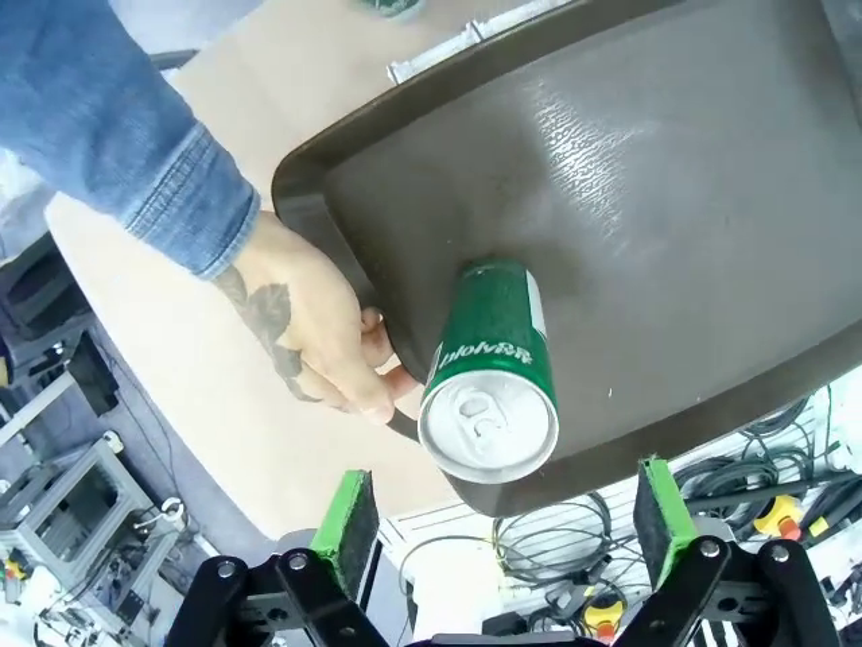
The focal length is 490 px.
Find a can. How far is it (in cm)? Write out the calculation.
Location: (489, 421)
Endpoints: (430, 372), (551, 372)
Size in the image = 551 − 430 = 121 px
Actual size ≈ 4.6 cm
Depth = focal length × actual size ÷ size in the image = 490 × 4.6 ÷ 121 = 18.6 cm
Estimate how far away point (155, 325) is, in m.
0.546
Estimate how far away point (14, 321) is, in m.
1.216
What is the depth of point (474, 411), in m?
0.173
